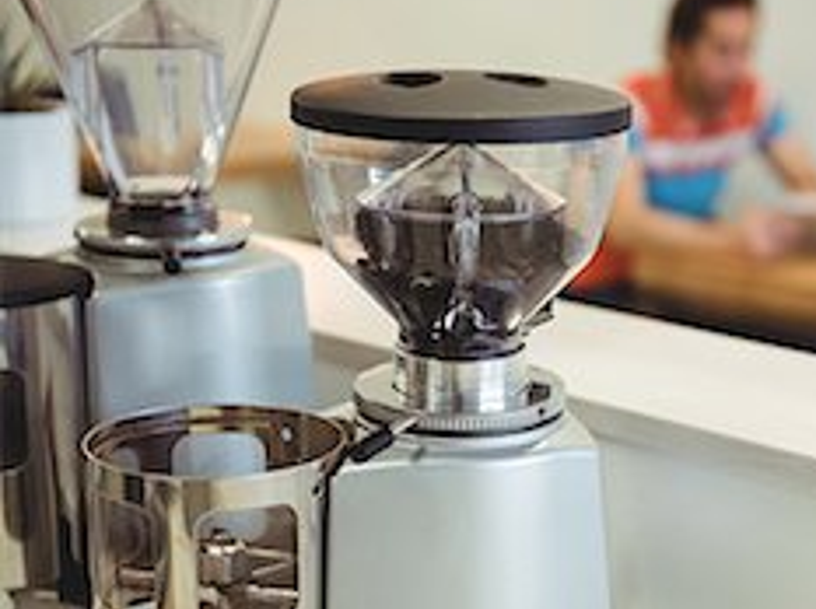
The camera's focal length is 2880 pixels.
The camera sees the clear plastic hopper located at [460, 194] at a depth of 151 centimetres.
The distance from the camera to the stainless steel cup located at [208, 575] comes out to 152 centimetres.
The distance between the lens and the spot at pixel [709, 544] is 172 centimetres.
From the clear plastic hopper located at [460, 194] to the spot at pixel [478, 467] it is 14 centimetres.
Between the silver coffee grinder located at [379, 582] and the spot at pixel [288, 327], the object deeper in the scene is the spot at pixel [288, 327].
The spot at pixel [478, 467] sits 150 centimetres from the camera.
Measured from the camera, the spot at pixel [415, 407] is 153 centimetres away.
